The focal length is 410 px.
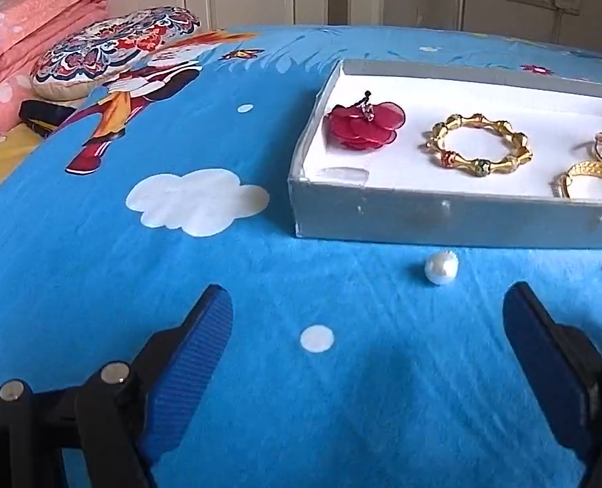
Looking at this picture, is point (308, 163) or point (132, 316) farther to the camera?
point (308, 163)

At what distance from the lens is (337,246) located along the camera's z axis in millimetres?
192

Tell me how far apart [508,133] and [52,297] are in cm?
29.6

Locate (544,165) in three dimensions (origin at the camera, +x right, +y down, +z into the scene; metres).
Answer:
(0.154, -0.047, 0.222)

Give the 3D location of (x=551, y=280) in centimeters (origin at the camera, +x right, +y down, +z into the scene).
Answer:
(11.3, 2.0, 16.1)

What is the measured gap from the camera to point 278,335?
0.521ft

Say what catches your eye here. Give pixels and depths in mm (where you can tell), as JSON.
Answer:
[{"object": "gold bangle", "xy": [601, 186]}, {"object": "patterned pillow", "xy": [120, 48], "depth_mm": 598}, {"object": "folded pink quilt", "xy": [8, 48]}, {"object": "gold bamboo bracelet", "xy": [479, 147]}, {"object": "tray", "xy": [476, 222], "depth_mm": 169}, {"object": "red flower brooch", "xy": [364, 127], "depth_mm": 232}]

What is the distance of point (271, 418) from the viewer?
13.3cm

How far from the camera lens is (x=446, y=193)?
162 millimetres

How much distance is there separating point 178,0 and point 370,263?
1.04m

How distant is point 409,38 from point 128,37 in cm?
49.8

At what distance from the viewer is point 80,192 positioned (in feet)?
0.80

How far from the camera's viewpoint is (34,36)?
0.78 m

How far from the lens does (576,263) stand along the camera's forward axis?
165mm

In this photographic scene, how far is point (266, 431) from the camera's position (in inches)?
5.10

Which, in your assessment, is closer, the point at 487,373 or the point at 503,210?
the point at 487,373

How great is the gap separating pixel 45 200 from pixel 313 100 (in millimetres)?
223

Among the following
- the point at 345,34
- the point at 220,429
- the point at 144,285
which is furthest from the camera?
the point at 345,34
